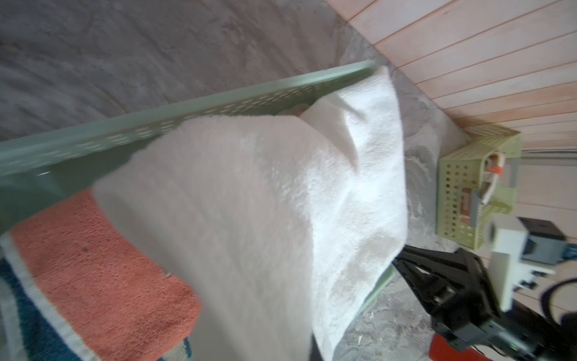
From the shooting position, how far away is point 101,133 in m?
0.104

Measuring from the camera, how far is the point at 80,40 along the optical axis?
0.495 feet

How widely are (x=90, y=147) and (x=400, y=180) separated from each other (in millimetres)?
270

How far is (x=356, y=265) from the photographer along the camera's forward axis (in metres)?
0.198

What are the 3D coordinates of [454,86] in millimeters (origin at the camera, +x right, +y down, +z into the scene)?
(323, -169, 408)

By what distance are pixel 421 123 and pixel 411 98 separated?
5.9 centimetres

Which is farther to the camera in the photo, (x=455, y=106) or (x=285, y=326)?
(x=455, y=106)

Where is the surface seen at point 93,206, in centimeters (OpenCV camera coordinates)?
(-12.1, 1.5, 12.2)

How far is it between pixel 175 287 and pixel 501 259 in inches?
12.42

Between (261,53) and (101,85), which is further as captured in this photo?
(261,53)

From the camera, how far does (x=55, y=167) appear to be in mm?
147

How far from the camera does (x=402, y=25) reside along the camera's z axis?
0.960 feet

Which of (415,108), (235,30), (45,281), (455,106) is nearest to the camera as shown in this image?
(45,281)

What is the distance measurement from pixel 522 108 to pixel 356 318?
536mm

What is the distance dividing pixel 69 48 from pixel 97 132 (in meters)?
0.104

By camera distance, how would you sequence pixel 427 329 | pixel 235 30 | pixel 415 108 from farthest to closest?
pixel 427 329
pixel 415 108
pixel 235 30

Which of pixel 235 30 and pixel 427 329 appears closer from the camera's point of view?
pixel 235 30

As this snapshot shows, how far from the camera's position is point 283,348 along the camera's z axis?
6.1 centimetres

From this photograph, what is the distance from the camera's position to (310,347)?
62 millimetres

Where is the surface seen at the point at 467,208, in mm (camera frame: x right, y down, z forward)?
(396, 59, 461)

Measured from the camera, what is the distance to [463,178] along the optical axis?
454mm

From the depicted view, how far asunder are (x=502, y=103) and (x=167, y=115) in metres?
0.617

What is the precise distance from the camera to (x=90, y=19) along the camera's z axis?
0.501 ft
